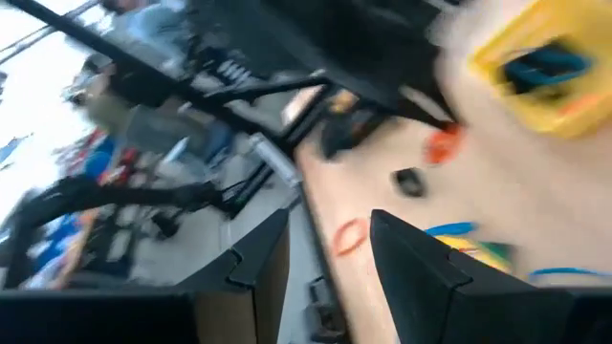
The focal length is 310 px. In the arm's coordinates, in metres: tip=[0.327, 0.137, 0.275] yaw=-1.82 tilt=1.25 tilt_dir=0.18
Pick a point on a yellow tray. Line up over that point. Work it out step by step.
Yellow tray: pixel (577, 20)
Going straight down, the gripper lands at: (597, 336)
Offset right in the picture ≈ 0.132 m (measured in the arm's xy plane; from this camera angle, the point appears left of the landing spot)
Offset up in the picture ≈ 0.288 m
Picture right, in the arm's axes = (cos(yaw), sin(yaw)) = (cos(-1.82), sin(-1.82)) = (-0.247, -0.969)
Picture up, in the arm's axes = (-sin(yaw), cos(yaw)) = (0.969, -0.247)
Move = offset right × picture right + offset up × picture up = 0.132 × (-0.247, -0.969) + 0.288 × (0.969, -0.247) = (0.246, -0.199) m
Target = tip + move = (0.327, 0.137) + (0.246, -0.199) = (0.573, -0.062) m
Length of the move = √(0.246² + (-0.199)²) = 0.316 m
Lined up already (within 0.02 m)? 0.316 ≥ 0.02, so no
